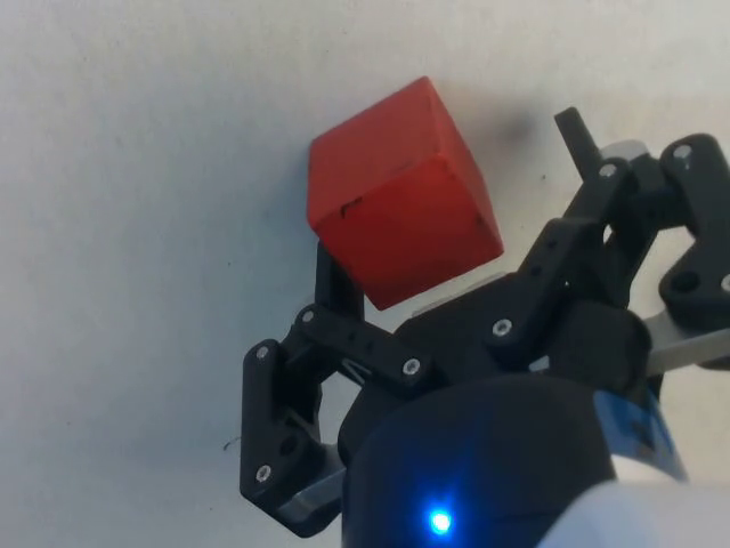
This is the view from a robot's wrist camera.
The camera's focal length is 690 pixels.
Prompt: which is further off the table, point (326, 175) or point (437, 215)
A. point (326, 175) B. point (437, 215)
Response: B

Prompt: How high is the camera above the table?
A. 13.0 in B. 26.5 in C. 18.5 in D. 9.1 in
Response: D

